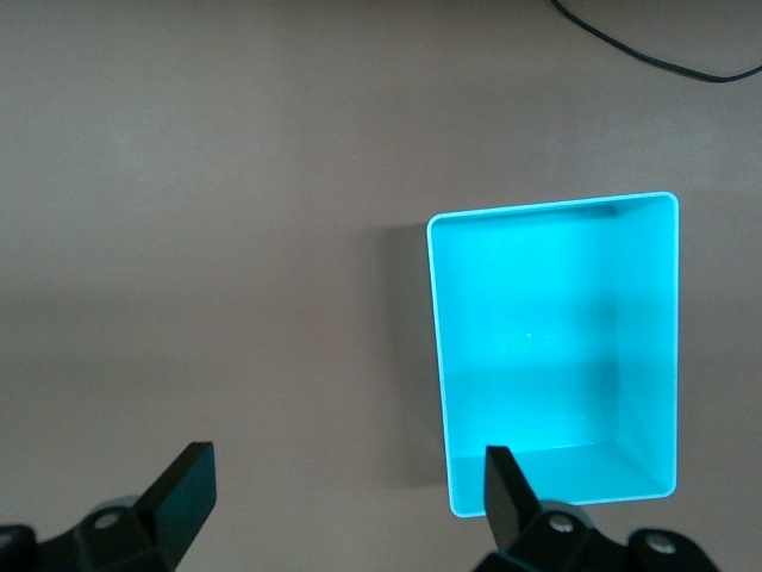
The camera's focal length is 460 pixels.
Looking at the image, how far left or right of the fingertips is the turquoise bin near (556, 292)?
Right by 8.5 inches
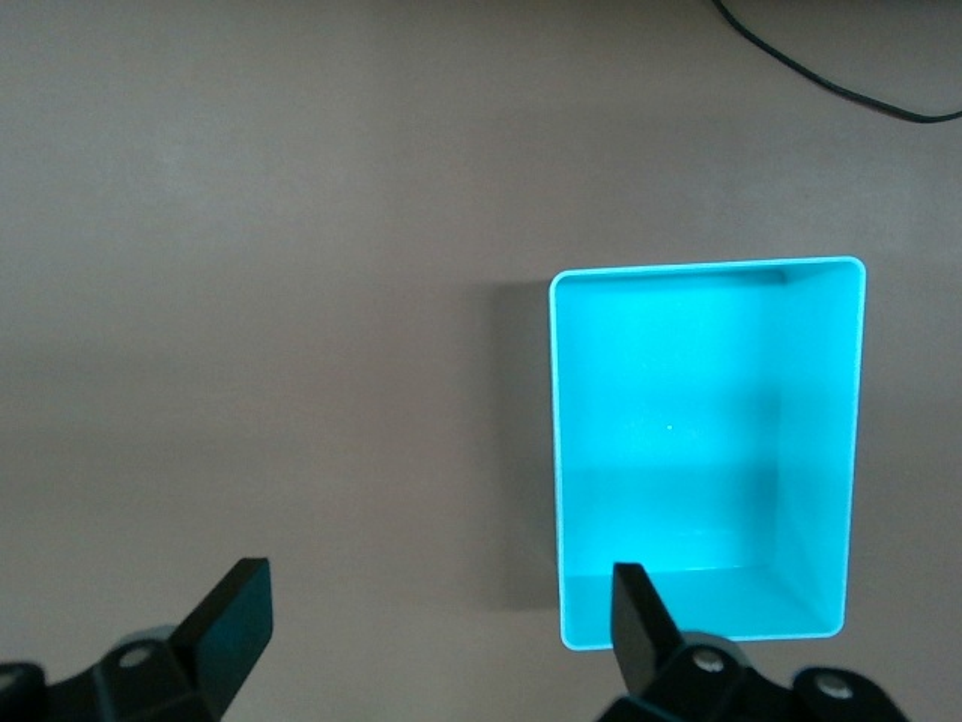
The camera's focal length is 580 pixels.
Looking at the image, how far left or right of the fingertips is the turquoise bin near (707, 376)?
Right by 8.8 inches
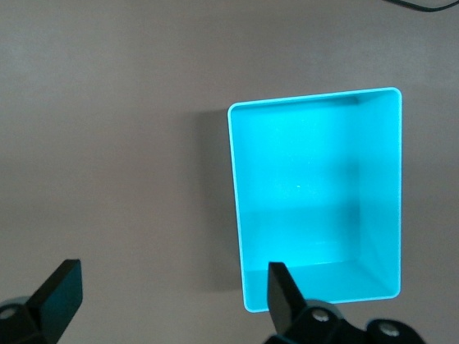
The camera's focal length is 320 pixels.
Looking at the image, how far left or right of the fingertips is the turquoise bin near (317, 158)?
Right by 8.5 inches
